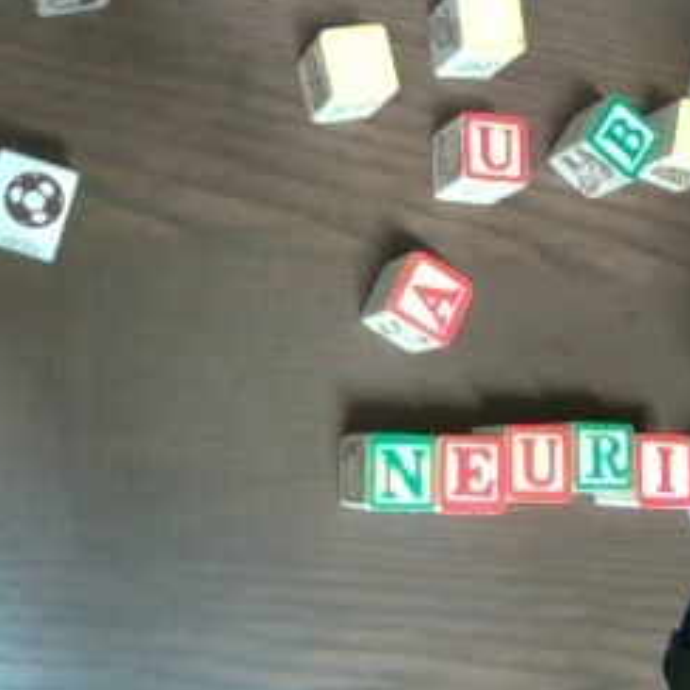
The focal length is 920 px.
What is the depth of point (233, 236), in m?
0.38
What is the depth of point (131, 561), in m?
0.36
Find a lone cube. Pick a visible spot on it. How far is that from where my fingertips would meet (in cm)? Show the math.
Where the fingertips would meet: pixel (220, 649), depth ~ 9.5 cm
Lone cube: pixel (26, 207), depth ~ 33.6 cm
Forward = object depth - fingertip depth = 33.6 - 9.5 = 24.1 cm
Right of the fingertips ~ -7.3 cm
Down from the fingertips ~ -7.6 cm
Total distance = sqrt(forward**2 + right**2 + down**2) = sqrt(24.1**2 + (-7.3)**2 + (-7.6)**2) = 26.3 cm
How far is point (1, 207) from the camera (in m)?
0.33
